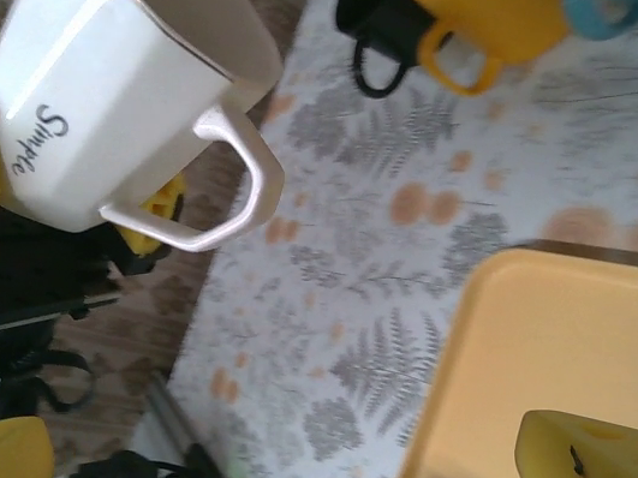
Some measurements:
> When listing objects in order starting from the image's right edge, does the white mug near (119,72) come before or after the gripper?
after
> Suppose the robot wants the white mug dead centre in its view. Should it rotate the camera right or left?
left
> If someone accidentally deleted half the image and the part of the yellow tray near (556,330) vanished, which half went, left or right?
right
